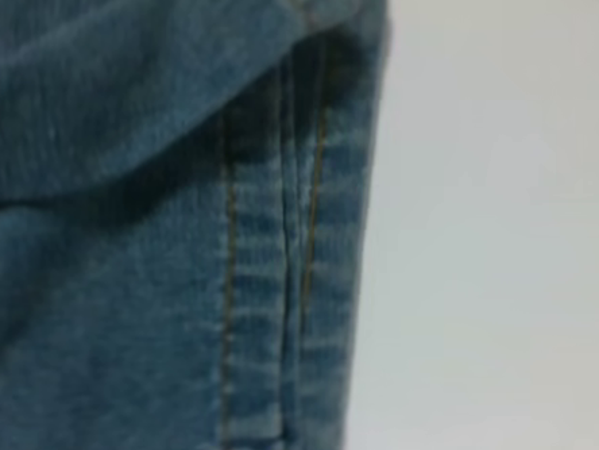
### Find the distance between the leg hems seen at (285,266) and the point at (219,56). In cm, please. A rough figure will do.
6 cm.

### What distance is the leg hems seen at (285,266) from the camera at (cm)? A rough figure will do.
22 cm.

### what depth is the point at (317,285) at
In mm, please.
231 mm.

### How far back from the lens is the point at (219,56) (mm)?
204 mm.

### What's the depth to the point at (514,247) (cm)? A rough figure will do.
26 cm.

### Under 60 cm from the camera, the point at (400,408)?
Yes.

